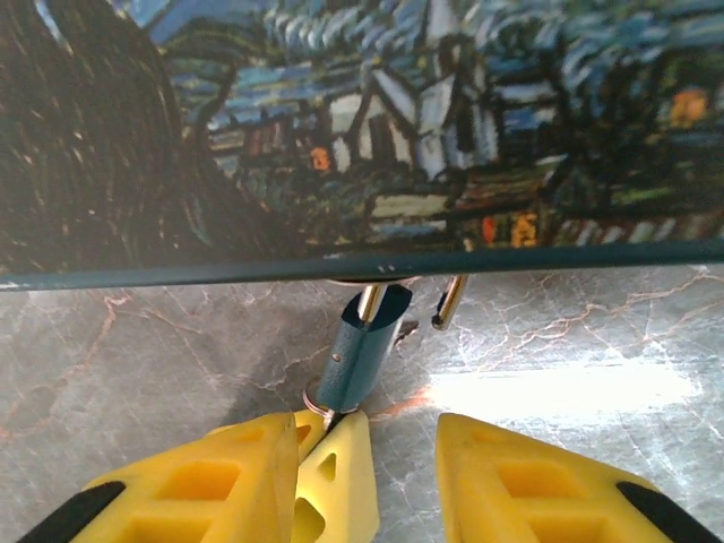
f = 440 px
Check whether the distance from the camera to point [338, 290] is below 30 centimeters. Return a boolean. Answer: true
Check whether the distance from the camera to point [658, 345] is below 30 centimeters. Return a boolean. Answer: true
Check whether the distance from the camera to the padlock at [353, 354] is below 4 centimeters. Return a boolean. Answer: false
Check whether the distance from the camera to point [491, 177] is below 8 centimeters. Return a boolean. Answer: true
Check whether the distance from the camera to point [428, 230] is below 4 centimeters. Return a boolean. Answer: false
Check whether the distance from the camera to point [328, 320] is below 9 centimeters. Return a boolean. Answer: false
